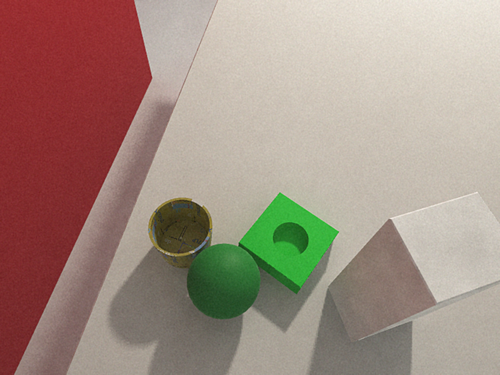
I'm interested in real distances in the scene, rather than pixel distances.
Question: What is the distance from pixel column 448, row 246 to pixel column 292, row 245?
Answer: 6.1 in

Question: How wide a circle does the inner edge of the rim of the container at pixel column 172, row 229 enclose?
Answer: 1.9 in

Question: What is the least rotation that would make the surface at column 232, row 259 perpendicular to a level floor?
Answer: 67 deg

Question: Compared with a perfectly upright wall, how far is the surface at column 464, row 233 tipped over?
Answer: 90 deg

